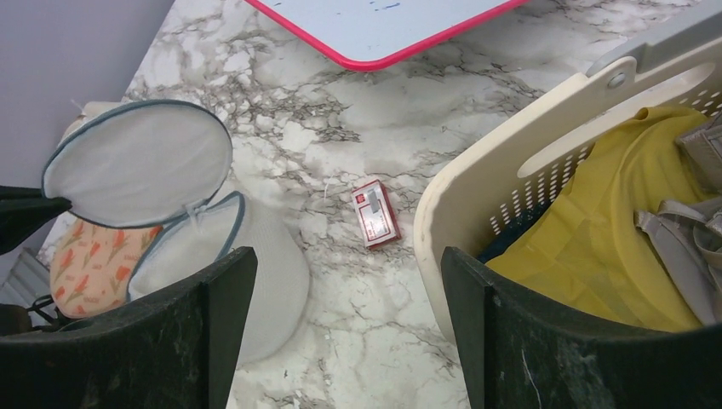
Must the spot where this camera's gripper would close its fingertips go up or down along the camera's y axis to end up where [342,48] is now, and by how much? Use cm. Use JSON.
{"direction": "up", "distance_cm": 13.5}

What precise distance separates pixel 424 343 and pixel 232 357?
274mm

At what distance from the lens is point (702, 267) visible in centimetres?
19.1

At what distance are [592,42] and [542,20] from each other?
0.060m

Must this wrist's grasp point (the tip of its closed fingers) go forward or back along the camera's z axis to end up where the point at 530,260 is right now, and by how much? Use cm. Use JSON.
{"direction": "forward", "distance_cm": 7.7}

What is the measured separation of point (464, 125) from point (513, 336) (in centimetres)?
36.0

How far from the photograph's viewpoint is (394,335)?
0.375 meters

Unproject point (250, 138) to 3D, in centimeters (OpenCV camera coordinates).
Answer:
(-16.5, -10.0, 53.9)

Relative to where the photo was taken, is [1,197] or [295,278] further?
[295,278]

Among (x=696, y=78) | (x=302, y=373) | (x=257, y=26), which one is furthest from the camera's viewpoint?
(x=257, y=26)

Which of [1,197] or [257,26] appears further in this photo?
[257,26]

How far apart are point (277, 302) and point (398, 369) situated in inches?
5.64

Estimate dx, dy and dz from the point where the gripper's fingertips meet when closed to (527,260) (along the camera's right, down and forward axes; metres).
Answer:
(0.108, 0.015, 0.078)

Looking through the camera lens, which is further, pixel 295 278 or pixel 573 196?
pixel 295 278

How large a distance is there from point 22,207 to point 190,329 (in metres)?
0.325

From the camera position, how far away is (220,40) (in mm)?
639

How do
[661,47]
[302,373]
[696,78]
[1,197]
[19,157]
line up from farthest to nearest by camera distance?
[19,157] → [302,373] → [1,197] → [696,78] → [661,47]

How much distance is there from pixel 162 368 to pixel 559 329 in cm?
8.1

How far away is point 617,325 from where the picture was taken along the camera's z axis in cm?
7.4

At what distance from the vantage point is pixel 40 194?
0.316 m

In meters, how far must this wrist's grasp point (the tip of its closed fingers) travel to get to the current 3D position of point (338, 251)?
0.282

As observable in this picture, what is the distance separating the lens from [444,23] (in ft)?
0.956

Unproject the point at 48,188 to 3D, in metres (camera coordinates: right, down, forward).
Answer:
(-0.268, -0.016, 0.310)

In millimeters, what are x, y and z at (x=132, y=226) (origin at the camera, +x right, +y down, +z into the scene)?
(-242, 20, 383)

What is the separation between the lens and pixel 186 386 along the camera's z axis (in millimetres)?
89

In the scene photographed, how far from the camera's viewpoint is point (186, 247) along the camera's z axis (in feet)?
1.320

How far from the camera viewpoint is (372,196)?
414 mm
